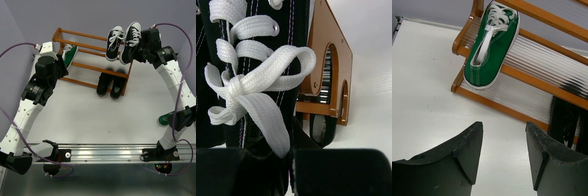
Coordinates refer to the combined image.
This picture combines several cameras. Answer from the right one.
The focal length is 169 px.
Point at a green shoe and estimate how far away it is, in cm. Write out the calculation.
Pixel: (490, 43)
Edges: (475, 41), (507, 53)
Span in the image = √((507 - 475)² + (53 - 41)²) = 34 px
Actual span ≈ 7.2 cm
Distance from the camera = focal length · actual span / span in the image = 169 · 7.2 / 34 = 35.8 cm
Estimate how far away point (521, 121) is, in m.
0.519
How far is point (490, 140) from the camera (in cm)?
48.1
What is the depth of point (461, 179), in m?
0.088
